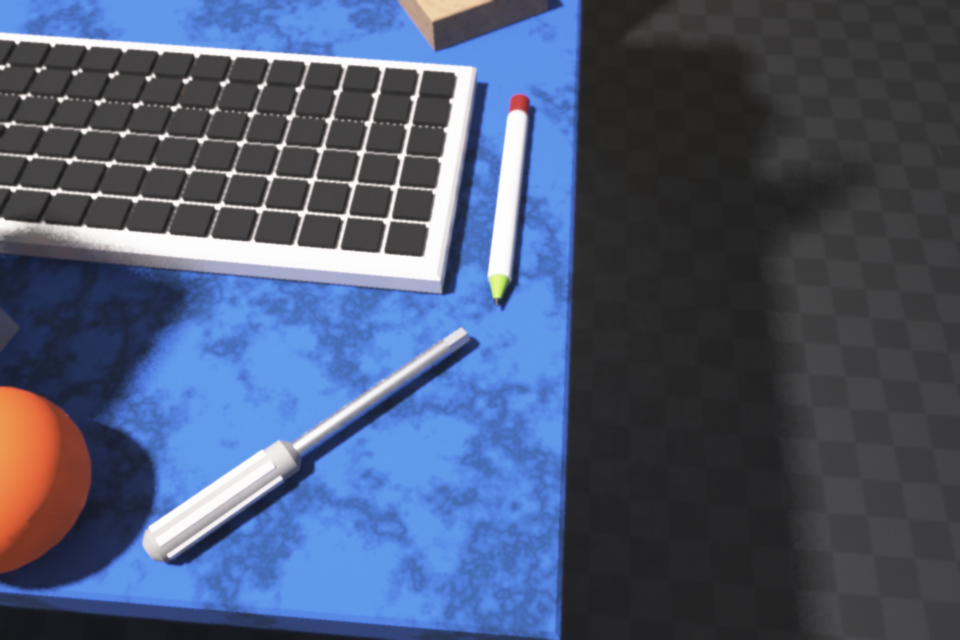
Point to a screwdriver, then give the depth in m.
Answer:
(277, 463), 0.311 m

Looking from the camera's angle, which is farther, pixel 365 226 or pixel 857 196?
pixel 857 196

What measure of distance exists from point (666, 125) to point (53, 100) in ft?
3.226

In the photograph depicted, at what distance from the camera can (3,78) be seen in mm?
416

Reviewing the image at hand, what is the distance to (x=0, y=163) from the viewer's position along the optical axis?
1.268 feet

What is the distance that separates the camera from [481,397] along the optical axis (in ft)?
1.115

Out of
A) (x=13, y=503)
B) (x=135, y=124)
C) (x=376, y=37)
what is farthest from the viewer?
(x=376, y=37)

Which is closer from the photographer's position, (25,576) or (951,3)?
(25,576)

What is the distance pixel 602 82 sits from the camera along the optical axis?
1293 mm

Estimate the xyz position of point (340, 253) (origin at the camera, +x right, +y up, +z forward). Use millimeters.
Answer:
(-60, 29, 361)

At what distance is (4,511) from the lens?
0.267m

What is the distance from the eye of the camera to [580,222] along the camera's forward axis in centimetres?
115.1

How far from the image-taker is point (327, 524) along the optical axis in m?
0.313

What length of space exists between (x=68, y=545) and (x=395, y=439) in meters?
0.126

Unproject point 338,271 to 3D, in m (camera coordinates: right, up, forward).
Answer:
(-0.060, 0.021, 0.359)

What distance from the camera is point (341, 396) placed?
341 mm

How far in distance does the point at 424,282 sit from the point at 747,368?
0.762 metres

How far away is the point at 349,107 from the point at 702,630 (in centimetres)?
69.7
